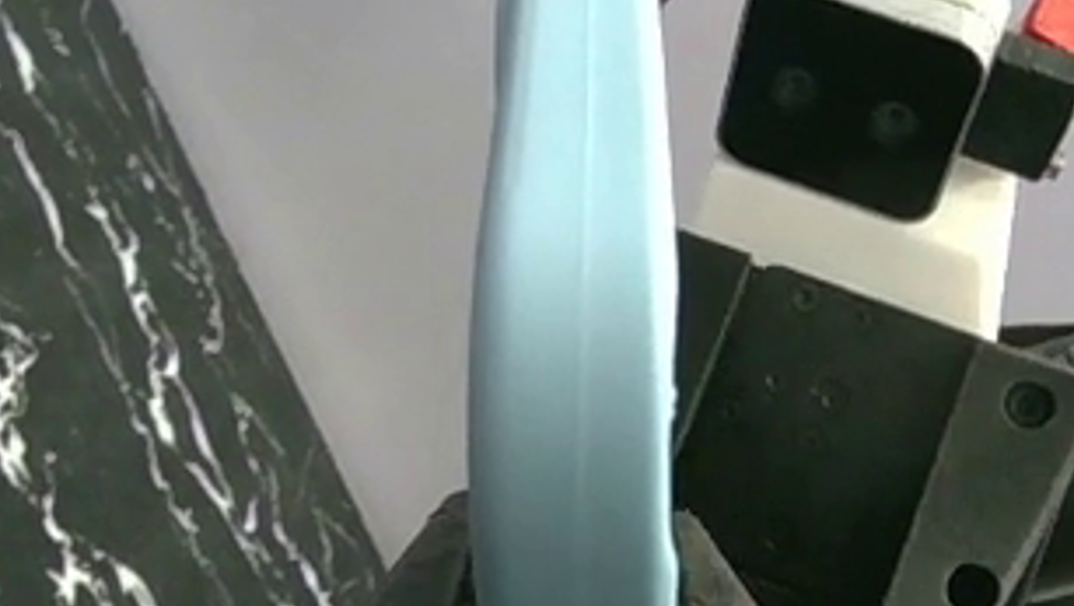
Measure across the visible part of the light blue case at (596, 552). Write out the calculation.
True size: about 1.3 cm
Edge pixels: (474, 554), (673, 552)
Size in the image = sqrt((673 - 474)^2 + (554 - 552)^2) = 199 px
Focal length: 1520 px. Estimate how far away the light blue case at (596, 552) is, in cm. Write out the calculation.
Distance from the camera = focal length * true size / size in the image = 1520 * 1.3 / 199 = 9.9 cm
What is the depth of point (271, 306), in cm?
77.4
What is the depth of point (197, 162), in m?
0.760
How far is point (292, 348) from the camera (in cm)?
77.4
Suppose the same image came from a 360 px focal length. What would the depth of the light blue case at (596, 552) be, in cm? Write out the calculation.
Distance from the camera = focal length * true size / size in the image = 360 * 1.3 / 199 = 2.4 cm
